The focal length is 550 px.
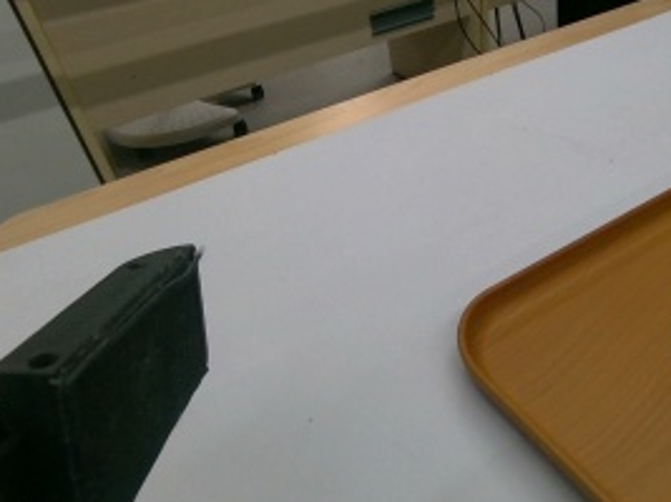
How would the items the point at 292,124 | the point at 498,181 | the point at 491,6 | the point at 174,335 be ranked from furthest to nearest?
the point at 491,6, the point at 292,124, the point at 498,181, the point at 174,335

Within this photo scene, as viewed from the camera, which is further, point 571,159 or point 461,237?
point 571,159

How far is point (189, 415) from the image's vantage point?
0.742 ft

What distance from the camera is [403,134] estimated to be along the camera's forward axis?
394 millimetres

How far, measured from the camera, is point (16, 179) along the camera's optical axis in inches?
49.72

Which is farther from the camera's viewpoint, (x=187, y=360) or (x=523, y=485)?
(x=523, y=485)

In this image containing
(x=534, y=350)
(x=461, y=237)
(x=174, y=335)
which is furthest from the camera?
(x=461, y=237)

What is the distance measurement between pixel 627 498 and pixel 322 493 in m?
0.10

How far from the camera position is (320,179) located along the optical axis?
1.182 feet

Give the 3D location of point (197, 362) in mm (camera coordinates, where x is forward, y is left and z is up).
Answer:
(94, 23, -19)

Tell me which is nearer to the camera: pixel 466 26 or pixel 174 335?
pixel 174 335

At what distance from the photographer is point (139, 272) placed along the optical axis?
8.6 cm

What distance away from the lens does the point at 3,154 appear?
1225mm

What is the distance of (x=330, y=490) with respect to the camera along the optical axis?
188 millimetres

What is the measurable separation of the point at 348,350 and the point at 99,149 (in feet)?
4.11

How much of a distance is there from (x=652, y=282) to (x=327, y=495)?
16.3 centimetres

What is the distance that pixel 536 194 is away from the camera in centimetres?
30.3

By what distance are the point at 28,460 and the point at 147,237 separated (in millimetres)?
289

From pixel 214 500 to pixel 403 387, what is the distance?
0.08 m

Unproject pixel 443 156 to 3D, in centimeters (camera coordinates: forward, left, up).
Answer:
(35.7, -7.2, 6.3)

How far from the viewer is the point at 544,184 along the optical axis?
311 mm

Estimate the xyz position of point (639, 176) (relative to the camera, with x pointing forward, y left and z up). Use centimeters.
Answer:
(29.9, -17.6, 4.3)

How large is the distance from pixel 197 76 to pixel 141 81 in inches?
5.03
